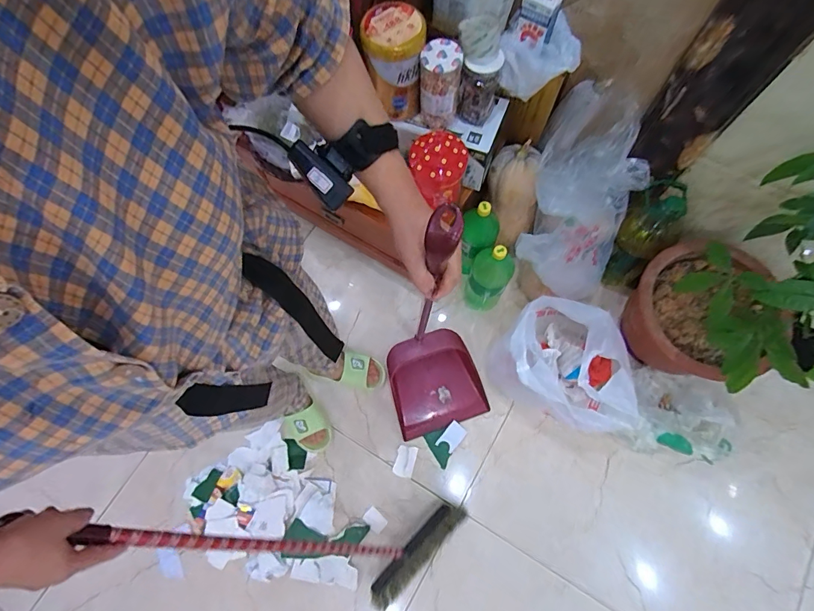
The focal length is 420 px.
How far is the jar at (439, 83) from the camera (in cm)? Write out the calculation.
Endpoints: (441, 37), (441, 128)
Actual span ~ 19.6 cm
Span in pixels = 128 - 37 = 91 px
Depth = focal length * actual span / span in pixels = 420 * 19.6 / 91 = 90.5 cm
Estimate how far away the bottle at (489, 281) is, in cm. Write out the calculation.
Endpoints: (500, 244), (476, 309)
Actual span ~ 18.5 cm
Span in pixels = sqrt((500 - 476)**2 + (309 - 244)**2) = 69 px
Depth = focal length * actual span / span in pixels = 420 * 18.5 / 69 = 112.6 cm
